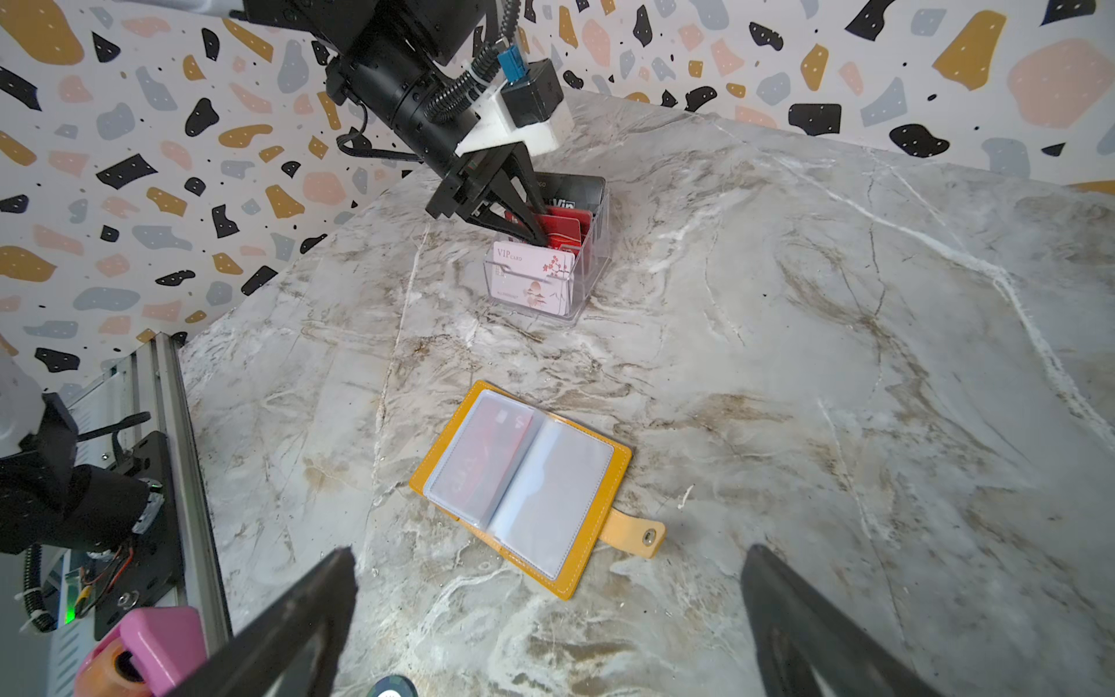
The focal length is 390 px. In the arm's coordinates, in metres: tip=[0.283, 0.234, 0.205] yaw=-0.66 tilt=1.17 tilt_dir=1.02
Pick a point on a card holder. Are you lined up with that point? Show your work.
Card holder: at (561, 488)
Spot straight below the gripper: (627, 636)
Offset right in the image ≈ -0.036 m
Offset up in the image ≈ 0.084 m
Image right, in the arm's axes = (cos(yaw), sin(yaw)) = (cos(-0.66), sin(-0.66)) = (0.790, -0.613)
Image up, in the arm's axes = (-sin(yaw), cos(yaw)) = (0.613, 0.790)
Move = offset right × image right + offset up × image up = -0.036 × (0.790, -0.613) + 0.084 × (0.613, 0.790) = (0.023, 0.088) m
New position = tip + move = (0.283, 0.234) + (0.023, 0.088) = (0.306, 0.322) m
Length of the move = √(0.023² + 0.088²) = 0.091 m
Lined up (within 0.02 m)? 0.091 ≥ 0.02, so no
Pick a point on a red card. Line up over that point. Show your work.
Red card: at (482, 452)
Spot straight below the gripper: (627, 636)
Offset right in the image ≈ -0.098 m
Offset up in the image ≈ 0.116 m
Image right, in the arm's axes = (cos(yaw), sin(yaw)) = (cos(-0.66), sin(-0.66)) = (0.790, -0.613)
Image up, in the arm's axes = (-sin(yaw), cos(yaw)) = (0.613, 0.790)
Move = offset right × image right + offset up × image up = -0.098 × (0.790, -0.613) + 0.116 × (0.613, 0.790) = (-0.006, 0.152) m
New position = tip + move = (0.283, 0.234) + (-0.006, 0.152) = (0.277, 0.386) m
Length of the move = √((-0.006)² + 0.152²) = 0.152 m
Lined up before the move (within 0.02 m)? 0.152 ≥ 0.02, so no
